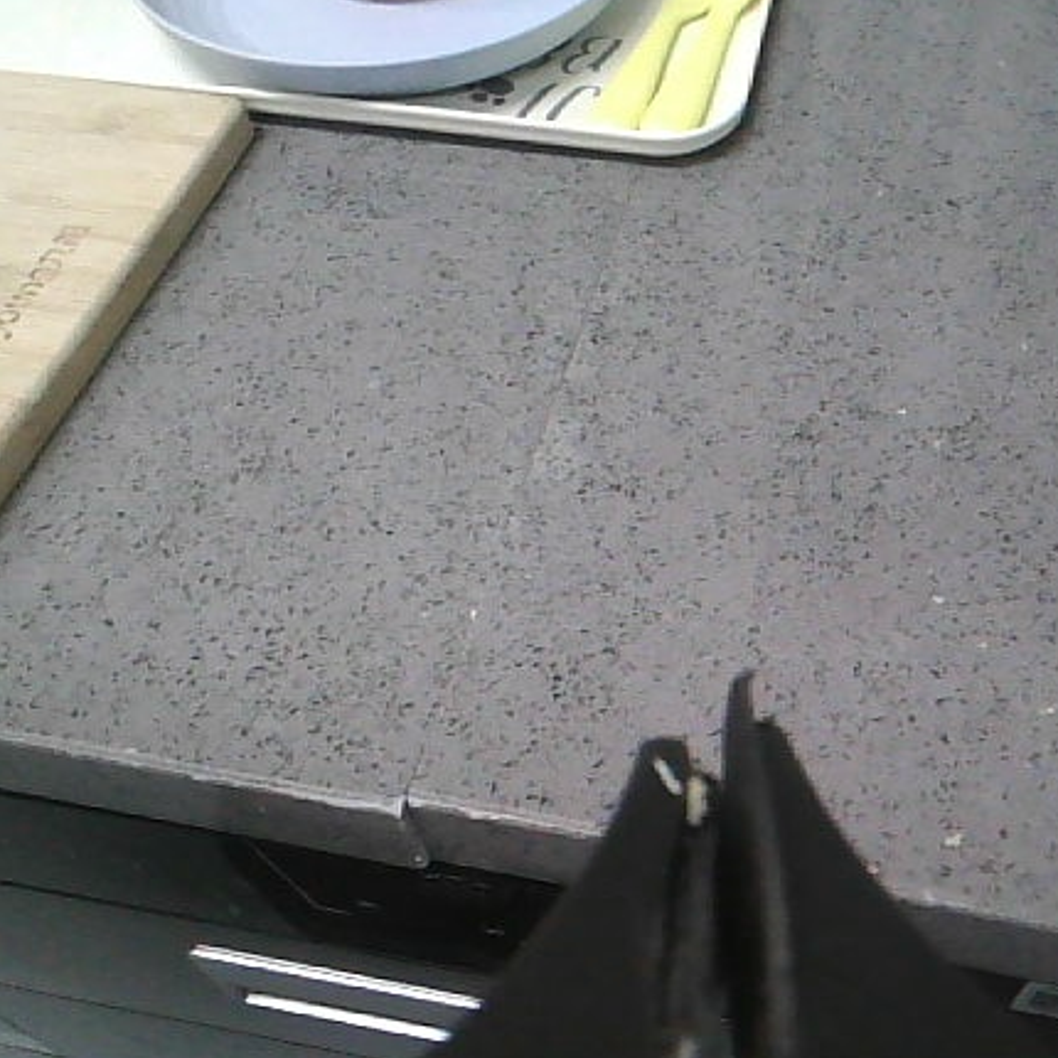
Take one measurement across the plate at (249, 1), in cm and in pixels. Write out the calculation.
True size ≈ 18.6 cm
Edge pixels: (148, 14), (596, 14)
Size in pixels = 596 − 148 = 448 px
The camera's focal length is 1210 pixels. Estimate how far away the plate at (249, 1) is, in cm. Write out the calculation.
Depth = focal length × true size / size in pixels = 1210 × 18.6 / 448 = 50.2 cm
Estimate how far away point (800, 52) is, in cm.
52.7
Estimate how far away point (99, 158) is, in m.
0.468
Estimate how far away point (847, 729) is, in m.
0.327
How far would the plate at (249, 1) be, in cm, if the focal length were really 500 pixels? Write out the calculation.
Depth = focal length × true size / size in pixels = 500 × 18.6 / 448 = 20.8 cm
